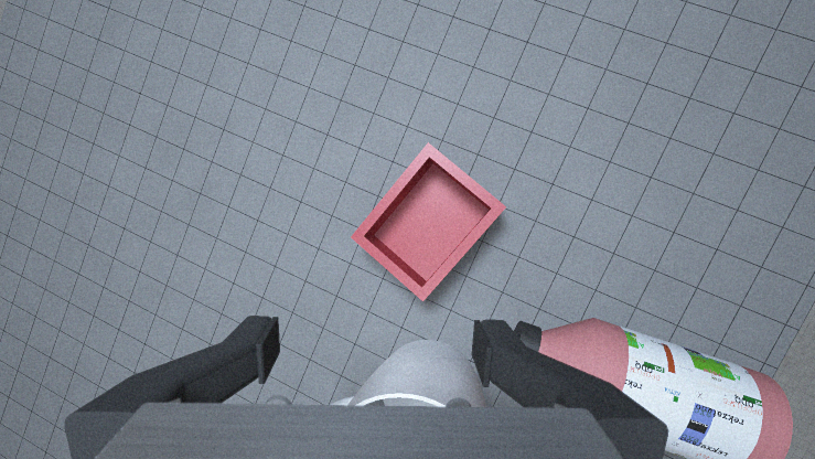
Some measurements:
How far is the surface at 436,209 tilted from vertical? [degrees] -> 90
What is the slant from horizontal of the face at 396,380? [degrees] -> 89
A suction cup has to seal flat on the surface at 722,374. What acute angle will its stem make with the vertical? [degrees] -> 57
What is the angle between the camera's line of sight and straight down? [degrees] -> 9
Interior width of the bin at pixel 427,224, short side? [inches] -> 2.1
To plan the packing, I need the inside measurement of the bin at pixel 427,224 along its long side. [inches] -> 2.8
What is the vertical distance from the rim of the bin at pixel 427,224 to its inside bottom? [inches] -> 1.2
